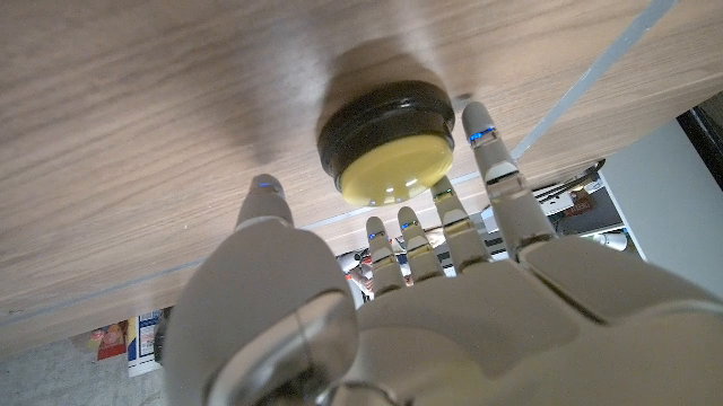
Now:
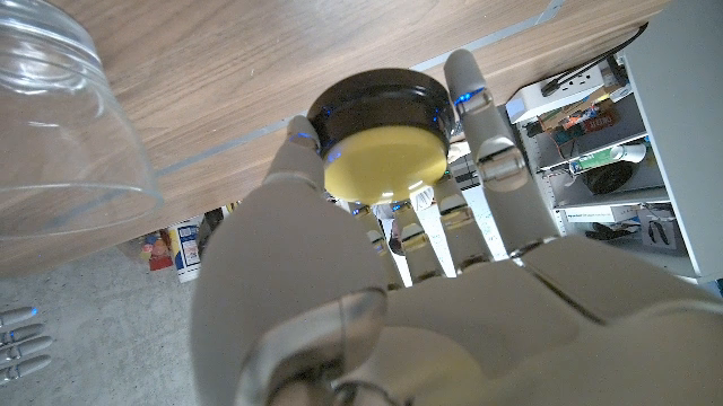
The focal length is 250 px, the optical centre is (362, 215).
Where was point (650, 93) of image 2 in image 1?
[621, 188]
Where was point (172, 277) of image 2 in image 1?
[122, 367]
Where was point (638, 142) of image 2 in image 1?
[618, 232]
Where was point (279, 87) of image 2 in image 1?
[223, 231]
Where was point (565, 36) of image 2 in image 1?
[529, 173]
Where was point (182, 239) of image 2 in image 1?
[141, 324]
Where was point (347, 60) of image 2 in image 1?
[298, 208]
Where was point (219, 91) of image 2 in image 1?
[149, 241]
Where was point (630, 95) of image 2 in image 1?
[603, 188]
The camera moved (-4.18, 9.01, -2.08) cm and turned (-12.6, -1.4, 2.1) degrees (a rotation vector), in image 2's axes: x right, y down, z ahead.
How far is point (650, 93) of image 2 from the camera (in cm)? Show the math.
Match in image 1: (621, 188)
Lens distortion: small, but non-square pixels can throw off triangulation
Depth ≈ 112.0 cm
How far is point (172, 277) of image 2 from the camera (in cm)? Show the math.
Match in image 1: (122, 367)
Lens distortion: small, but non-square pixels can throw off triangulation
Depth ≈ 111.7 cm
